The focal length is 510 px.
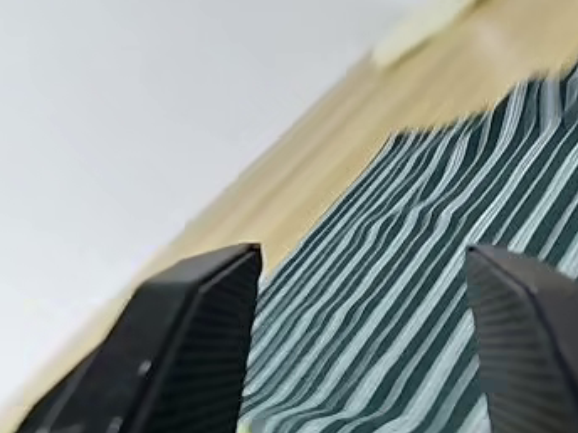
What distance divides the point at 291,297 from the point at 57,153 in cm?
45.2

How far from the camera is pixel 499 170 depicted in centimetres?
28.9

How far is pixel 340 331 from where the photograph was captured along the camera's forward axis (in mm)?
288

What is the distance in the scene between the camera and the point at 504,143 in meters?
0.30

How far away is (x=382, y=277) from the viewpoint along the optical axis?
299mm

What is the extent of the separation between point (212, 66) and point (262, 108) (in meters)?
0.09

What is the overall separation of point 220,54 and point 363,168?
1.195 feet

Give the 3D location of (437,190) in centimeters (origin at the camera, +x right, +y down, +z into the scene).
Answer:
(9.9, -1.7, 33.0)

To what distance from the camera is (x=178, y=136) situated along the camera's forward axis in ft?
2.41

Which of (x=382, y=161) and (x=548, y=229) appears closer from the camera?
(x=548, y=229)

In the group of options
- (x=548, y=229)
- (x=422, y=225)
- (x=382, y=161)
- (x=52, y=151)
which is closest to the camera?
(x=548, y=229)

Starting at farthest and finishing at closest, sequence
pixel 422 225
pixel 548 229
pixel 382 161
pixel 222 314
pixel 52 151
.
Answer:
pixel 52 151 → pixel 382 161 → pixel 422 225 → pixel 548 229 → pixel 222 314

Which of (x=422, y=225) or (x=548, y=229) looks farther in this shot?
(x=422, y=225)

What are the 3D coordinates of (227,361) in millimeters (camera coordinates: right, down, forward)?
(-10, 24, 85)

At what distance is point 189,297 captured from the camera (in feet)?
0.25

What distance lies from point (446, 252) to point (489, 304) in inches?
7.66

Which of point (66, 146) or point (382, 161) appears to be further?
point (66, 146)

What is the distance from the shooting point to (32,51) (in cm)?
66.4

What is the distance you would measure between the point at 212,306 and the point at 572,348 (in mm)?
50

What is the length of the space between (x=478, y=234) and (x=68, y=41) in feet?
2.00

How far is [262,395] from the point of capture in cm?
29.2

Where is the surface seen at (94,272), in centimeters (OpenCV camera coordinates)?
(-24.7, 7.2, 69.9)

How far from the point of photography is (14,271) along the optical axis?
666mm
